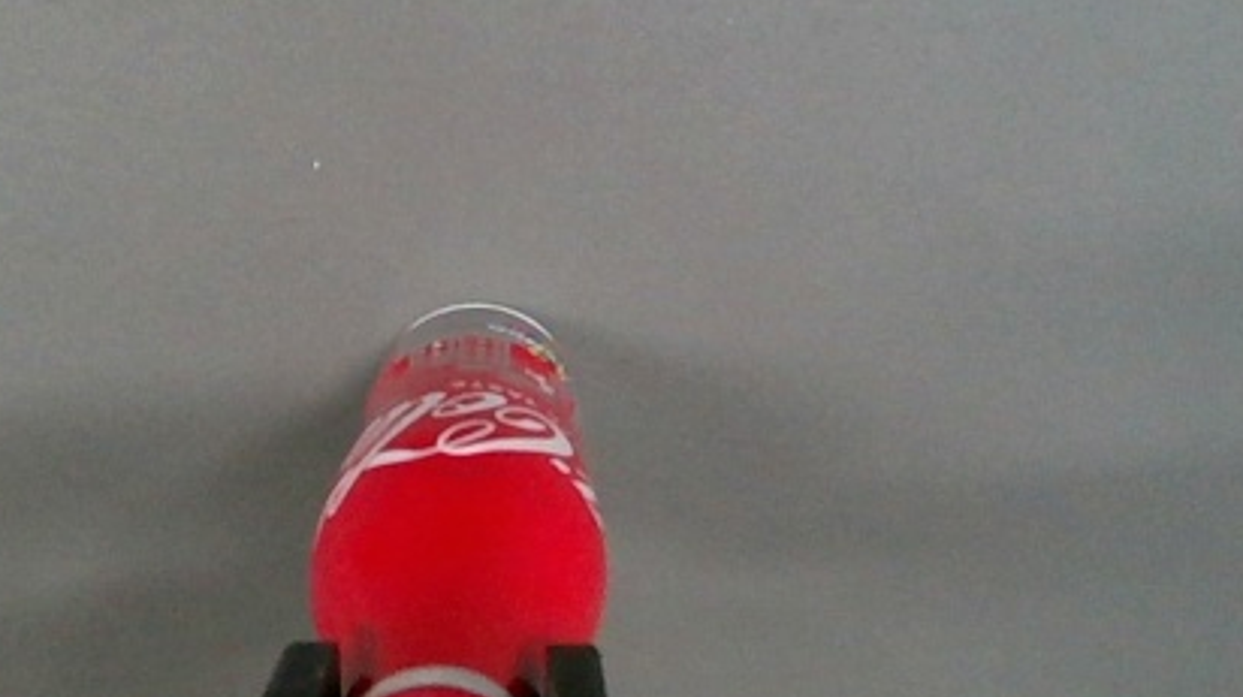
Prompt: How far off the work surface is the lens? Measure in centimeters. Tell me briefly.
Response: It's 29.1 cm up.

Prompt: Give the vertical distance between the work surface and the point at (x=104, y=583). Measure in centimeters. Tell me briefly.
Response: Its height is 0.0 cm.

